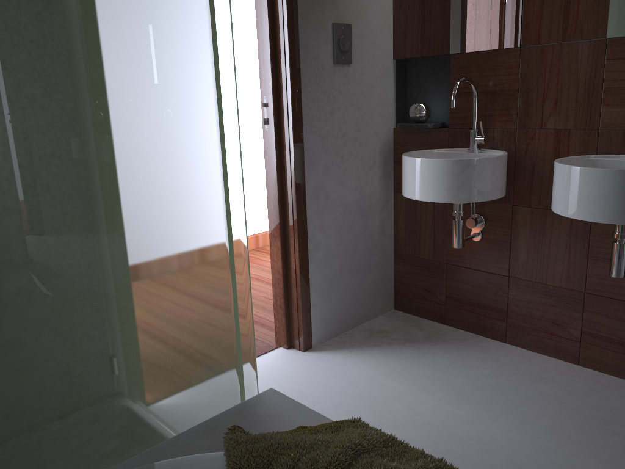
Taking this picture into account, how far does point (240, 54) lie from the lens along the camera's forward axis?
3854 millimetres

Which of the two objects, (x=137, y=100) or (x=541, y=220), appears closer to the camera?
(x=137, y=100)

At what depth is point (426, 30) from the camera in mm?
2422

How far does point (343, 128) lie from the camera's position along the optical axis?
2.41 meters

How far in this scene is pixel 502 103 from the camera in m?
2.24

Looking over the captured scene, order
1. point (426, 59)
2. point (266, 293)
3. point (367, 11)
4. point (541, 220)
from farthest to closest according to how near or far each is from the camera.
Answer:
point (266, 293) > point (426, 59) > point (367, 11) > point (541, 220)

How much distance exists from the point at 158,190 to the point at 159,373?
361 millimetres

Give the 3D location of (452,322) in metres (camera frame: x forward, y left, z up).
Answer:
(2.63, -0.68, -0.43)

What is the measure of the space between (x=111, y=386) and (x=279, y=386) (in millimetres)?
1224

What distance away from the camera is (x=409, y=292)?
279 cm

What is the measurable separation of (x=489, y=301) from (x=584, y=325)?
0.41 m

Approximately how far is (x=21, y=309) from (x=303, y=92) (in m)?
1.57

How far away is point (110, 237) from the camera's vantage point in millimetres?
960

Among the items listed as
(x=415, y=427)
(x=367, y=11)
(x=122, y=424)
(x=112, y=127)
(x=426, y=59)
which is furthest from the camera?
(x=426, y=59)

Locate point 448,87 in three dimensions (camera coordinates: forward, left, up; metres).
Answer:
(2.53, -0.64, 0.68)

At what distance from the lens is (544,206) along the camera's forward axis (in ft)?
7.20

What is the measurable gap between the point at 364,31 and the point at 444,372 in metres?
1.51

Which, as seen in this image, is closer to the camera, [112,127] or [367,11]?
[112,127]

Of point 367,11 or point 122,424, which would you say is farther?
point 367,11

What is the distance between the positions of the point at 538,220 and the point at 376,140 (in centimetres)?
82

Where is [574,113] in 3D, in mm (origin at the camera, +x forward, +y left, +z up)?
(2040, -988, 457)

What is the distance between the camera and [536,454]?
1.69 m

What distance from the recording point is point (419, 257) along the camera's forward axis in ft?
8.84
